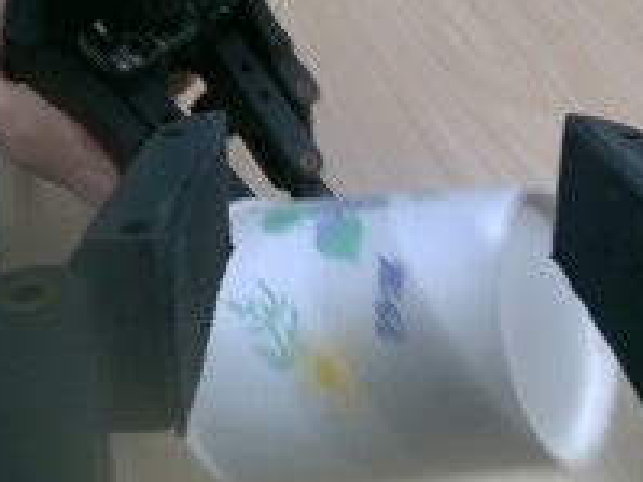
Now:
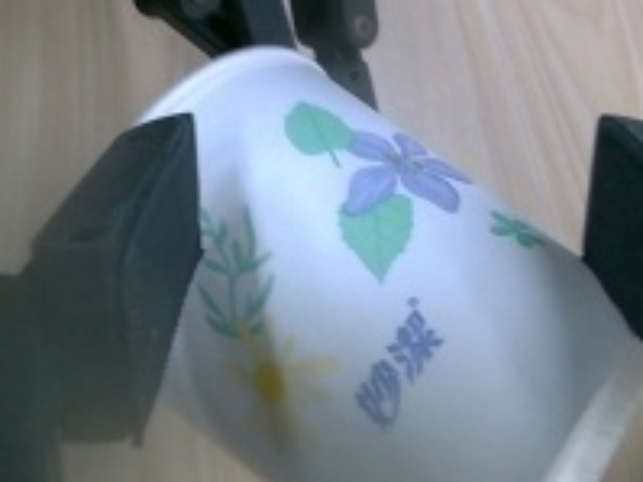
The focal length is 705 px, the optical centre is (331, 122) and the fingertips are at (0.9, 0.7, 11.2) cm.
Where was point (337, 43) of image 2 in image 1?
[298, 179]
